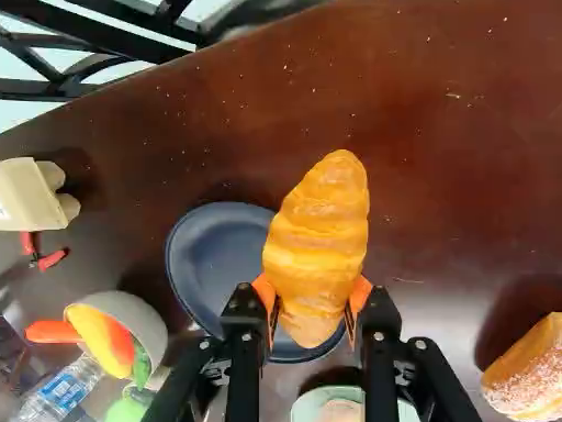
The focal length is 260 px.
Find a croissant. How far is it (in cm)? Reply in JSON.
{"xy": [318, 225], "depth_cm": 13.8}
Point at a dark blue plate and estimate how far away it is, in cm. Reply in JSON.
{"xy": [211, 258], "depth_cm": 34.1}
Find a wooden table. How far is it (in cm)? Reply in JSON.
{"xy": [476, 158], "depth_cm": 21.5}
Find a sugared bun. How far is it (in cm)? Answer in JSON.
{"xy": [551, 373], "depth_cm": 22.8}
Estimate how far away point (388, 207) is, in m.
0.253
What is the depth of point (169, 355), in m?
0.492
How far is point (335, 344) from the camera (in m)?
0.335
